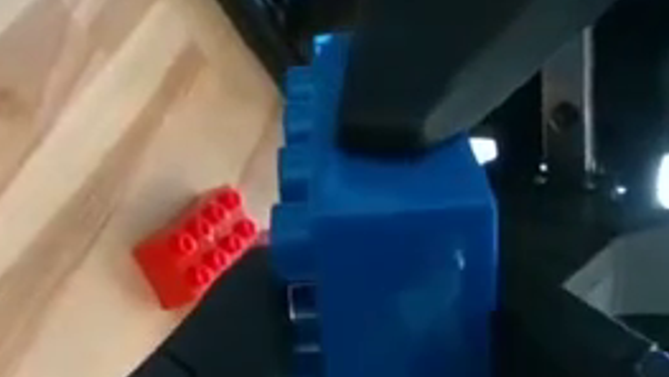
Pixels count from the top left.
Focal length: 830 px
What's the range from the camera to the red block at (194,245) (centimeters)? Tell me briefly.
The red block at (194,245) sits 36.1 centimeters from the camera.
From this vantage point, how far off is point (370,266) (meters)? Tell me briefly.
Point (370,266) lies at roughly 0.086 meters from the camera.
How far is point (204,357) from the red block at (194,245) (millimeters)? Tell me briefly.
Point (204,357) and the red block at (194,245) sit about 291 millimeters from each other.
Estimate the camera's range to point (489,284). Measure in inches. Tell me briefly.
The camera is separated from point (489,284) by 3.4 inches.
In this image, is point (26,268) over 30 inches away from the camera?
No
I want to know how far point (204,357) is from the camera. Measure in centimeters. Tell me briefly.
The estimated depth of point (204,357) from the camera is 7.4 centimeters.
